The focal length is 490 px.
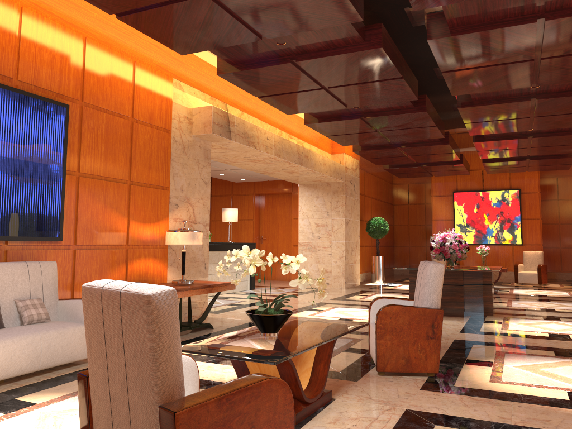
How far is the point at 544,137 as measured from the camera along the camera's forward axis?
32.5 ft

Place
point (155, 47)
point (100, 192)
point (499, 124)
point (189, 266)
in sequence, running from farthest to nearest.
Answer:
point (499, 124) → point (189, 266) → point (155, 47) → point (100, 192)

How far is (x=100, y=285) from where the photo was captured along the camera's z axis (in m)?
1.93

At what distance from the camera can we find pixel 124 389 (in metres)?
1.81

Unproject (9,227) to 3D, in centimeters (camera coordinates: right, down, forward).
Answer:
(-259, 31, 463)

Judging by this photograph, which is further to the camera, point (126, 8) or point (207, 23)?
point (207, 23)

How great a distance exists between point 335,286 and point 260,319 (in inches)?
379

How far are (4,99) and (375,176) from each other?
534 inches

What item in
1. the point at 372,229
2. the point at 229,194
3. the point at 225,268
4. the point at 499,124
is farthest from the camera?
the point at 229,194

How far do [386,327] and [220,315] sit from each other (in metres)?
4.02

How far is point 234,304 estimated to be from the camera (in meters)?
9.14

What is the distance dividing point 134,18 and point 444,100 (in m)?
7.47

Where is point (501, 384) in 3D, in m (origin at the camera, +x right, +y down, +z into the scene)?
(1.73, 1.53, 3.99)

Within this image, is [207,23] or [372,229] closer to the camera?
[207,23]

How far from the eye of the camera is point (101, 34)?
19.2 ft

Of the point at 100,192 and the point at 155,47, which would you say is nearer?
the point at 100,192

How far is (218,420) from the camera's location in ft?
5.61

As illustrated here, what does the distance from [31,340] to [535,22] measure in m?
5.40

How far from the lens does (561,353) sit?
5.17 meters

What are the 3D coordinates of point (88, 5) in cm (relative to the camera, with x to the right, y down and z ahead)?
(-227, -217, 569)

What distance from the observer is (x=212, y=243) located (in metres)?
10.5

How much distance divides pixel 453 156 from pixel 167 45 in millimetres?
8622

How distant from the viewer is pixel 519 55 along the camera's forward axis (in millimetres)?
5647
